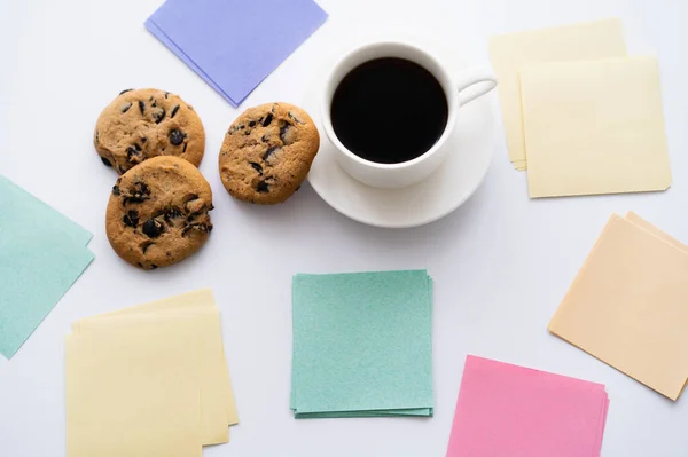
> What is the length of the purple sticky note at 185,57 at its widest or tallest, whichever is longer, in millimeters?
Approximately 71 mm.
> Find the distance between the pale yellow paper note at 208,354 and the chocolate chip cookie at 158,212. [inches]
Approximately 3.2 in.
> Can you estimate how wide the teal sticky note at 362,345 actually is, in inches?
Approximately 3.1 in.
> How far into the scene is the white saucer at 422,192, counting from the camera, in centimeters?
Approximately 56.1 cm.
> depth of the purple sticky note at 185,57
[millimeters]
Approximately 608 mm.
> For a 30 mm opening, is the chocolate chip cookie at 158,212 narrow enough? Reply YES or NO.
NO.
